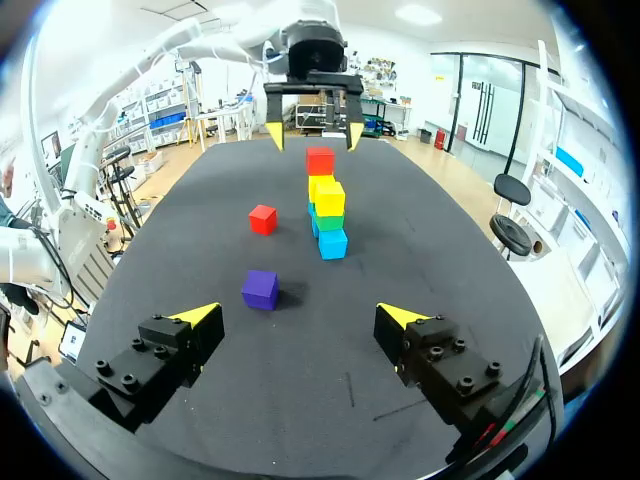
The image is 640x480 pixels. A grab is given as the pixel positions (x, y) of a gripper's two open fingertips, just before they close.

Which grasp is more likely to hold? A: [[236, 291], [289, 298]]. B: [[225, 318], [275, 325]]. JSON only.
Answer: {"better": "A", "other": "misses"}

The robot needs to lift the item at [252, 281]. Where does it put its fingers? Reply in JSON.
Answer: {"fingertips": [[239, 291], [286, 298]]}

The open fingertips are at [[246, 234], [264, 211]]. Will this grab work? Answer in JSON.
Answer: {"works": true}

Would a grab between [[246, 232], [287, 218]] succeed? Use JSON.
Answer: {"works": false, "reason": "blocked"}

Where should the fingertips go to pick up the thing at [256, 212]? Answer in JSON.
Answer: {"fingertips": [[242, 236], [277, 211]]}

